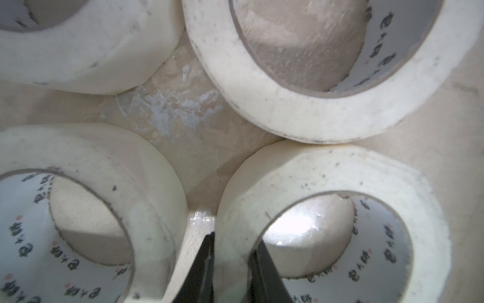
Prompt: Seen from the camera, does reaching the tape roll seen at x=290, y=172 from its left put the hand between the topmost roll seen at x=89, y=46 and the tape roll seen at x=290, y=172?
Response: yes

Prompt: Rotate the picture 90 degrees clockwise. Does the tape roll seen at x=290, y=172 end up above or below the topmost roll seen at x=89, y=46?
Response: below

